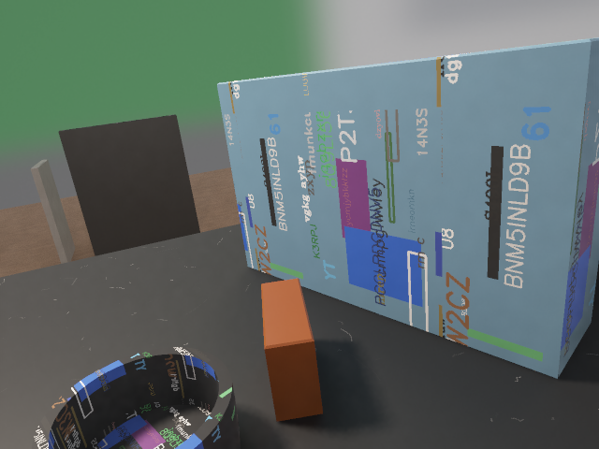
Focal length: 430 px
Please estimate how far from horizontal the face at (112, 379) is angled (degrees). 89
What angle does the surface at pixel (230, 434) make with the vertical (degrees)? 2
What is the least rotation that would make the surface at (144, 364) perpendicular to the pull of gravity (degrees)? 89
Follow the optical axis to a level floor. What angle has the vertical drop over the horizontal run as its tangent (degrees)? 19
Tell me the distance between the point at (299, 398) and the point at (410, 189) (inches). 4
